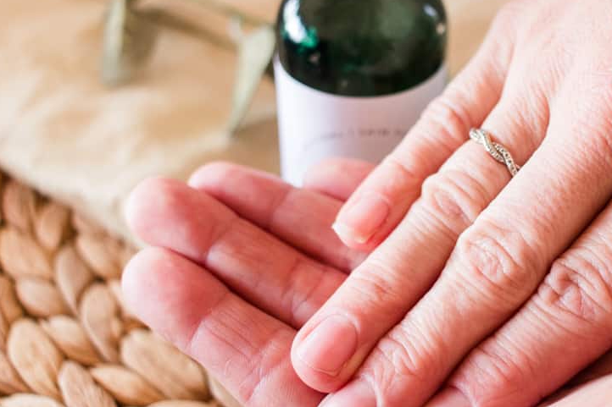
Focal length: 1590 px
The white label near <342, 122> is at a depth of 0.36 m.
